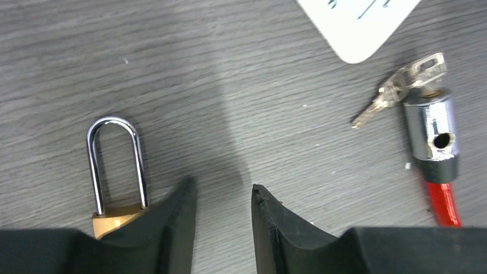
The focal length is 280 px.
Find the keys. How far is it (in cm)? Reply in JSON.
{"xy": [401, 83], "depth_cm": 16.6}
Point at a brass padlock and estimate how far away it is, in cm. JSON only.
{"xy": [115, 170], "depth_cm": 14.0}
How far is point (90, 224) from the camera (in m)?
0.14
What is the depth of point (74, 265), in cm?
3.7
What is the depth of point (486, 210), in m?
0.23
